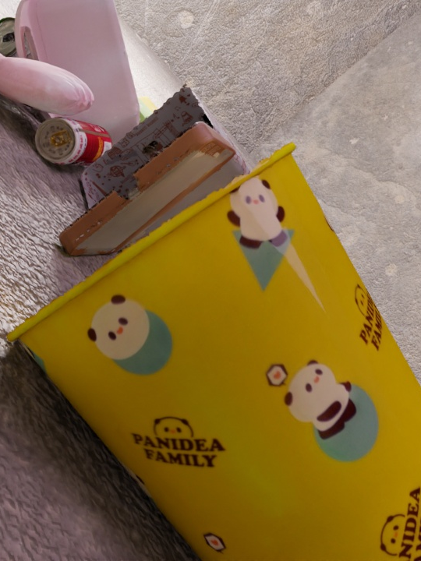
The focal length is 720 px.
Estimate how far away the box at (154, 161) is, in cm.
77.3
